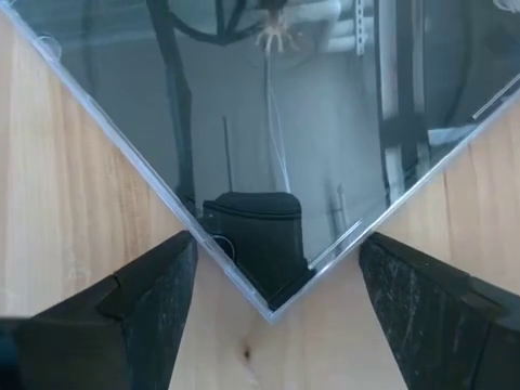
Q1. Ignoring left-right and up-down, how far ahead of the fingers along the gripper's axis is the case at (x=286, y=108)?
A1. 2.1 cm

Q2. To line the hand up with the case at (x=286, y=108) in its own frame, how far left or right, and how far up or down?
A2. Right by 0.4 cm, up by 4.2 cm

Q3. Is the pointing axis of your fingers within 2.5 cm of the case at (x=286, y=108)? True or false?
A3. False

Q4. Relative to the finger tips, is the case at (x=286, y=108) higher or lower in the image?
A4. Higher

